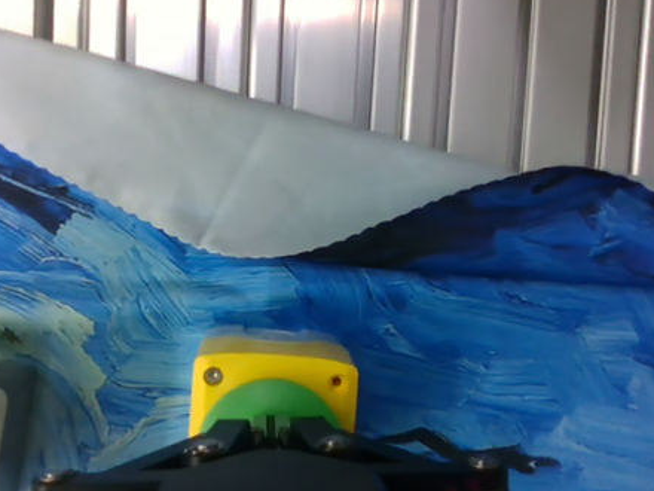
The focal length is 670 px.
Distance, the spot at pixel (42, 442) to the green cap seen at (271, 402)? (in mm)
159
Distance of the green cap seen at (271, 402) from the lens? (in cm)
24.5
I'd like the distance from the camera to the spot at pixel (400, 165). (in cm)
33.4
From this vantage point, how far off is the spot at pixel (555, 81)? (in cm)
35.3
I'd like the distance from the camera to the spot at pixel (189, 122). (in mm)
323
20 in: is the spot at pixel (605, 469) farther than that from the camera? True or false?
false
